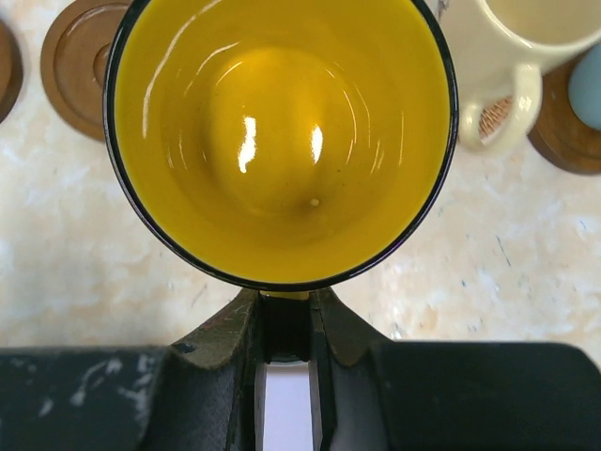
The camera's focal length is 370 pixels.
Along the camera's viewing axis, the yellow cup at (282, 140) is 126 mm out.
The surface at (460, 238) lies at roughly 272 mm from the camera.
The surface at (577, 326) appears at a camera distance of 275 mm.
